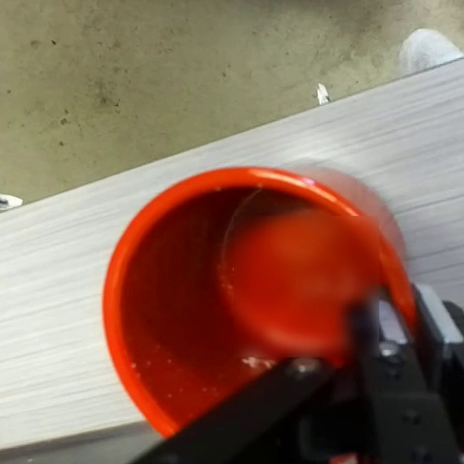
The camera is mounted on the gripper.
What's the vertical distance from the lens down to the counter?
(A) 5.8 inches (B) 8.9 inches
(B) 8.9 inches
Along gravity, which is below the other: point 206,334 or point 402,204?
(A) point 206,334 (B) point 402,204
(B) point 402,204
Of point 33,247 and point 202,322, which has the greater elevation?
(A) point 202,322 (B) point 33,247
(A) point 202,322
